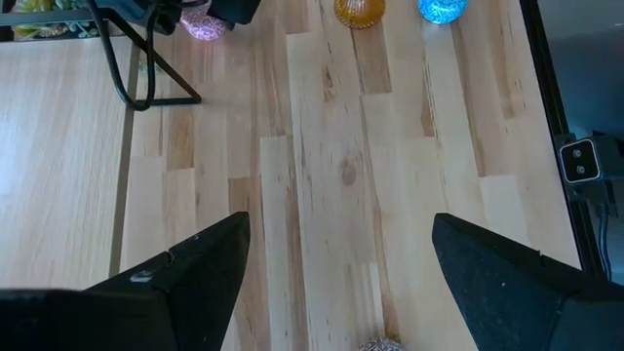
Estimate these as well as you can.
depth of point (x=583, y=34)	0.404 m
point (x=314, y=327) depth (from camera)	0.365 m
depth to point (x=436, y=286)	0.363 m
point (x=412, y=61) depth from viewpoint	0.414 m
point (x=138, y=194) observed depth	0.409 m
